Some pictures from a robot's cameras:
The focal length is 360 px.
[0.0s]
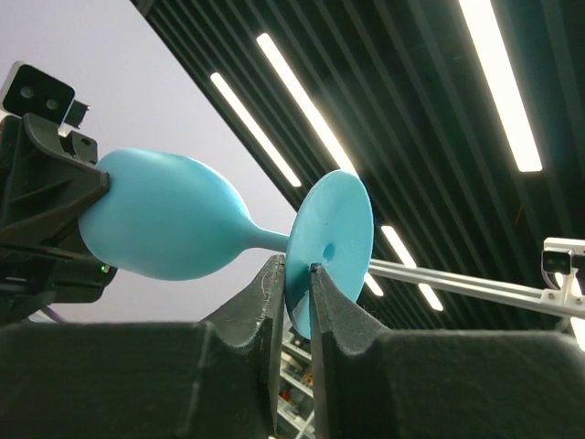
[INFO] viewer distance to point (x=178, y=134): 81 centimetres.
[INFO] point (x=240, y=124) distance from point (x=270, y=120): 43 centimetres.
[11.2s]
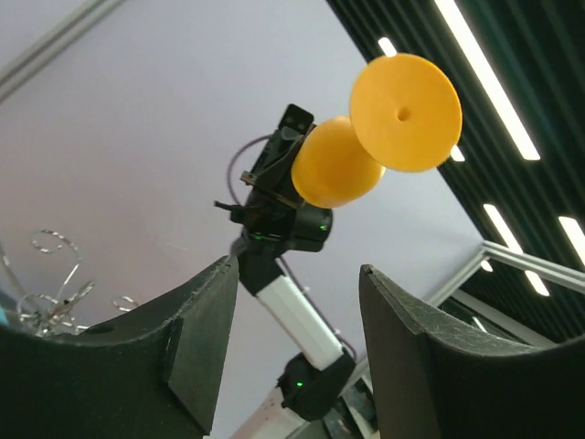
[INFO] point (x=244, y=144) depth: 80 centimetres.
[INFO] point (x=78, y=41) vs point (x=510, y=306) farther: Point (x=510, y=306).
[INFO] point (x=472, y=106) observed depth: 246 centimetres.
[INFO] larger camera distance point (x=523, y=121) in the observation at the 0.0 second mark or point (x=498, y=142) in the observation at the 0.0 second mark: Point (x=498, y=142) in the observation at the 0.0 second mark.
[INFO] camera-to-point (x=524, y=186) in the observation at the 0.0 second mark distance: 189 centimetres.
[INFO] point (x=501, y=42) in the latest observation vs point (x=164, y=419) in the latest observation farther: Point (x=501, y=42) in the latest observation.
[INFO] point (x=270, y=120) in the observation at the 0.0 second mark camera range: 290 centimetres.
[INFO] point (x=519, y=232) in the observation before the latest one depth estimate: 218 centimetres.
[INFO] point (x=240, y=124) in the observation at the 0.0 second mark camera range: 320 centimetres.
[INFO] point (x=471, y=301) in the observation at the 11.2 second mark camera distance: 476 centimetres.
